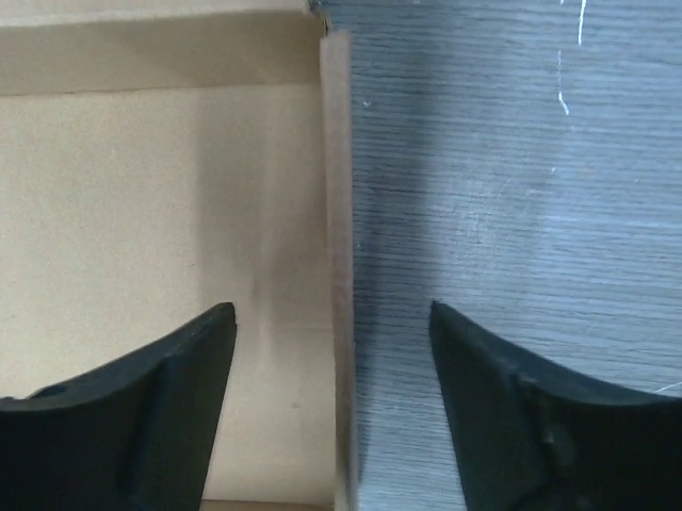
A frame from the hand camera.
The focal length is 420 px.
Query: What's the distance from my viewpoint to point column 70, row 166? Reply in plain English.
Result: The estimated depth of point column 70, row 166 from the camera is 15.7 centimeters.
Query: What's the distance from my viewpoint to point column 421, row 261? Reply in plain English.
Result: The estimated depth of point column 421, row 261 from the camera is 16.0 centimeters.
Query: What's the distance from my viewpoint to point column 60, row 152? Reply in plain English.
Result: The estimated depth of point column 60, row 152 from the camera is 15.6 centimeters.
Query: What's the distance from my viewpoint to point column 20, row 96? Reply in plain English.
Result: The estimated depth of point column 20, row 96 from the camera is 15.1 centimeters.
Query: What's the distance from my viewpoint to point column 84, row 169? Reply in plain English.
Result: The estimated depth of point column 84, row 169 from the camera is 15.7 centimeters.
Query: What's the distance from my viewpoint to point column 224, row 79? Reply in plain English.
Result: The estimated depth of point column 224, row 79 from the camera is 14.1 centimeters.
